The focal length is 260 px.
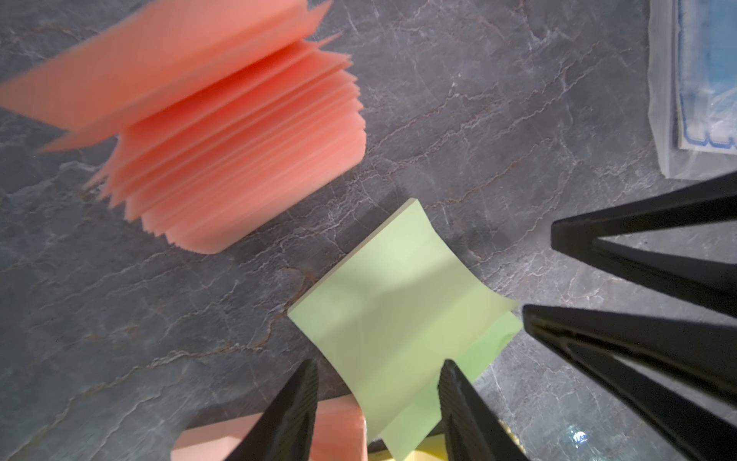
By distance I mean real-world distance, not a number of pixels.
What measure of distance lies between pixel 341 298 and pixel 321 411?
47 mm

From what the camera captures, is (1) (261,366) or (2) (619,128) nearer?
(1) (261,366)

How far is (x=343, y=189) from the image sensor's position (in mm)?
127

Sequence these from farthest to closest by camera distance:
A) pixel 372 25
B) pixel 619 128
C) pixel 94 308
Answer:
pixel 619 128, pixel 372 25, pixel 94 308

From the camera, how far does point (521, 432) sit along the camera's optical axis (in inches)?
5.61

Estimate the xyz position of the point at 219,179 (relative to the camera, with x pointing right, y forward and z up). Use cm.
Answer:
(-5.1, 8.5, 1.5)

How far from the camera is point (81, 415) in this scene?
0.334ft

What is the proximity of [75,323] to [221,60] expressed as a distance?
0.11 m

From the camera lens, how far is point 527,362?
0.14 m

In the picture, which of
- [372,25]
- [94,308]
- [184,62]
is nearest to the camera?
[184,62]

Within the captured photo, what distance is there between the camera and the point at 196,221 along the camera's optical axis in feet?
0.28

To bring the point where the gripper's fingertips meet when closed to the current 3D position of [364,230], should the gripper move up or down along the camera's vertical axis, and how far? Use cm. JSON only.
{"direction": "up", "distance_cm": 4.9}

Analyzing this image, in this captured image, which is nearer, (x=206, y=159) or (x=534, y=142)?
(x=206, y=159)

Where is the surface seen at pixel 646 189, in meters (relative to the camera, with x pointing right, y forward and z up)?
(0.180, 0.169, 0.024)

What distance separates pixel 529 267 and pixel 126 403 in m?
0.20

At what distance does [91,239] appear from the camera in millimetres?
105

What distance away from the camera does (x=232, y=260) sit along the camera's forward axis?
0.12 m

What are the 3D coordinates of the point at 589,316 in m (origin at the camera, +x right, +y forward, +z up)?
(0.068, 0.081, -0.026)

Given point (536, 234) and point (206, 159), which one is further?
point (536, 234)

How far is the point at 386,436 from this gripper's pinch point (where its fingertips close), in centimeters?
4.6

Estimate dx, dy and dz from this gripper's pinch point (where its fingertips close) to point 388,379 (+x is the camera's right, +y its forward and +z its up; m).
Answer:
(0.007, 0.028, -0.017)

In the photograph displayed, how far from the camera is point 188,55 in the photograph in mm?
74

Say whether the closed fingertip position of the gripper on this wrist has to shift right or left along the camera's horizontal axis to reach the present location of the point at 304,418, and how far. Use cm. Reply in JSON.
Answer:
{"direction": "left", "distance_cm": 2.2}

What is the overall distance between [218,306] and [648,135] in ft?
0.90

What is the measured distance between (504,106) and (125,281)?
20.2 cm

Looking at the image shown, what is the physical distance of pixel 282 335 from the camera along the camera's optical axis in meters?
0.12

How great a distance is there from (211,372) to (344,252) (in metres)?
0.07
